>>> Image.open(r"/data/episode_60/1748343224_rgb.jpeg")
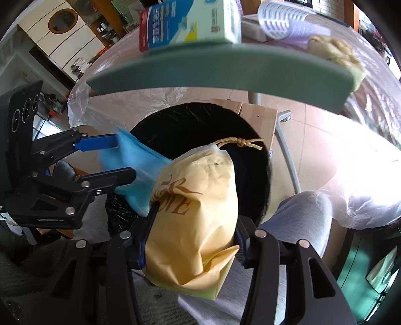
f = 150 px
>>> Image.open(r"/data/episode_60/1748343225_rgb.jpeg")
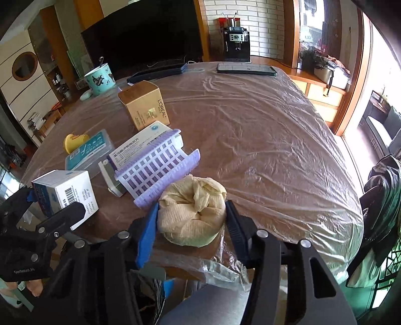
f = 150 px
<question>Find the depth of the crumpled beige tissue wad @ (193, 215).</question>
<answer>Approx. 104 millimetres.</answer>
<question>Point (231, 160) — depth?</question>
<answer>Approx. 152 millimetres.</answer>
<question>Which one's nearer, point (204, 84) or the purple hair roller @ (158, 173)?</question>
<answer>The purple hair roller @ (158, 173).</answer>
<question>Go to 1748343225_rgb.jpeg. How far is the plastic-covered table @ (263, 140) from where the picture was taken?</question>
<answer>Approx. 162 millimetres.</answer>
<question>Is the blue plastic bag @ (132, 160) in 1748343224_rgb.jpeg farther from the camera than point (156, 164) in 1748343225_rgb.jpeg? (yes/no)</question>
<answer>Yes.</answer>
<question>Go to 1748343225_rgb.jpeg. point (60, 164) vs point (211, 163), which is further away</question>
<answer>Point (60, 164).</answer>
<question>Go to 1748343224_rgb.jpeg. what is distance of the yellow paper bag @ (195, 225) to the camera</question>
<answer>Approx. 75 millimetres.</answer>
